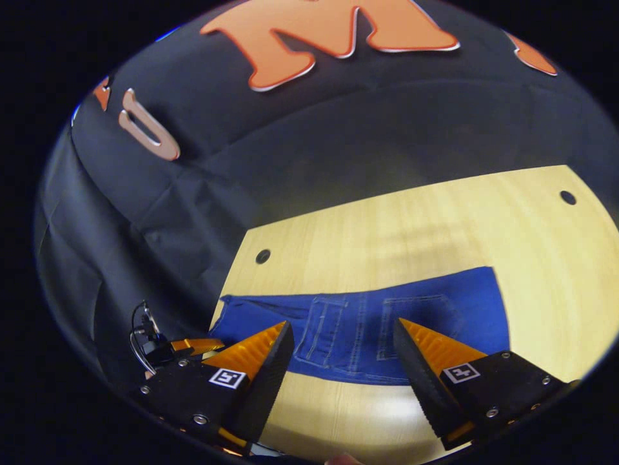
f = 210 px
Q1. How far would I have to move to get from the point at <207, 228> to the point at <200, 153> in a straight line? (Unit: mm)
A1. approx. 312mm

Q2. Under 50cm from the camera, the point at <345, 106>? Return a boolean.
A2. true

